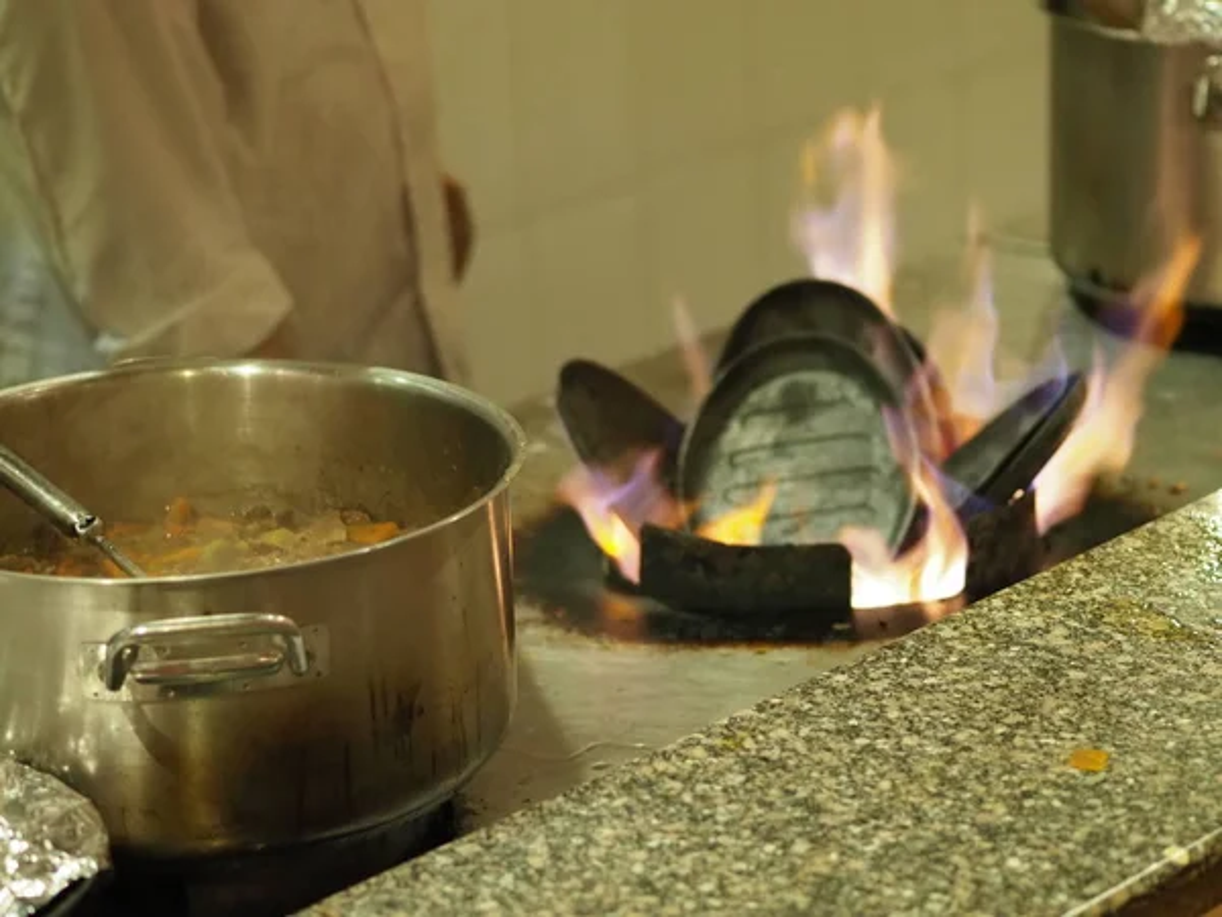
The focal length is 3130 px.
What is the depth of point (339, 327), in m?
2.771
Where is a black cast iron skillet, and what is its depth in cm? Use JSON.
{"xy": [801, 443], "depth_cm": 250.9}
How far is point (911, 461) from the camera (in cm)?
244.7
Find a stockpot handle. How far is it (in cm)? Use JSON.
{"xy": [204, 665], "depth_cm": 184.7}
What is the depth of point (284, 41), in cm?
264.4
